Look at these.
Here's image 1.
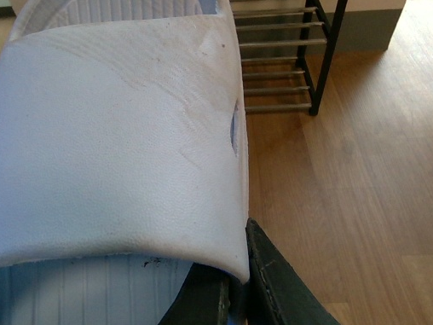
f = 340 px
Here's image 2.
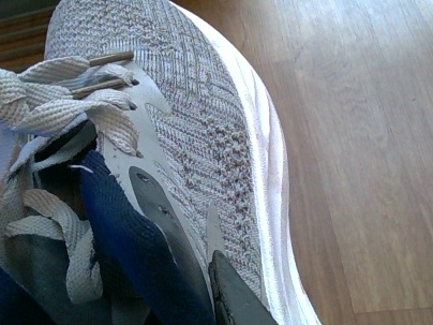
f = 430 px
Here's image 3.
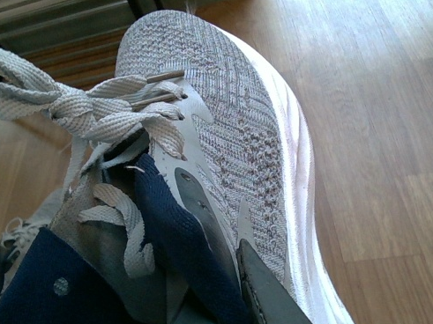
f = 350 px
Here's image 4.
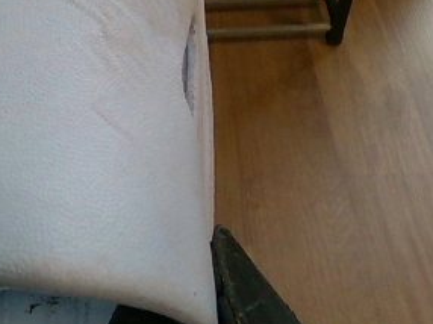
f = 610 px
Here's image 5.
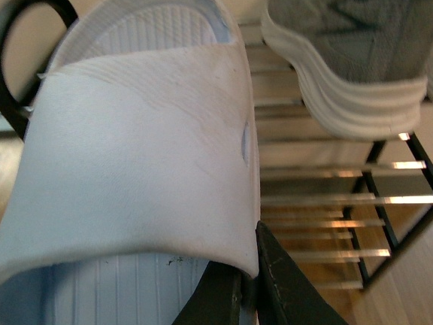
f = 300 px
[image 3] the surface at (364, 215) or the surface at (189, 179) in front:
The surface at (189, 179).
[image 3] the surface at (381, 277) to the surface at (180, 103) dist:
51.0 cm.
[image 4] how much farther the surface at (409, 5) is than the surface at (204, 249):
73.9 cm.
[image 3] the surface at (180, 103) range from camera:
13.7 cm.
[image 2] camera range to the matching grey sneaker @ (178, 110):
14.4 cm.
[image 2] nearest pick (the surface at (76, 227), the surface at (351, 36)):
The surface at (76, 227).
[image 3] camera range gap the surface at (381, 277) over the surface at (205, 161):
40.8 cm.
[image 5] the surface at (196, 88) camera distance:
9.0 cm.
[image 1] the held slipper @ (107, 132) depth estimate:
7.5 cm.
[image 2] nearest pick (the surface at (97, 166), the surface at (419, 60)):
The surface at (97, 166).
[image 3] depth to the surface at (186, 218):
7.4 cm.
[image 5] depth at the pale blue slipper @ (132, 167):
7.4 cm.
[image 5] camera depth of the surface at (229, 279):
6.8 cm.
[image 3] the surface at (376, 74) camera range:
73.8 cm.
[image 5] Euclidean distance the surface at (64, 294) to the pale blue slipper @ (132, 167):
6.6 cm.
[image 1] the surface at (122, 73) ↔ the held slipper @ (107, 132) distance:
1.7 cm.
